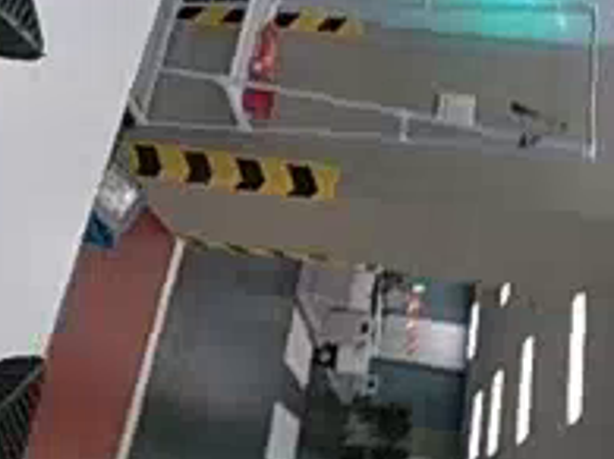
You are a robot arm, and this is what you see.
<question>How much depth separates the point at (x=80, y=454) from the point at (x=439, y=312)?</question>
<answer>37.1 feet farther.</answer>
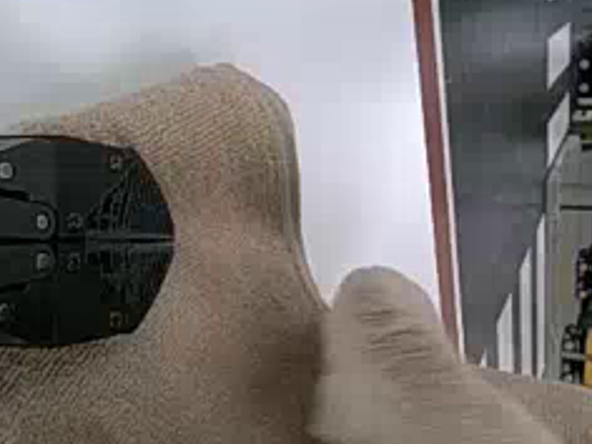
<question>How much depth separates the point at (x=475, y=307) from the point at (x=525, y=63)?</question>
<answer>3.5 feet farther.</answer>
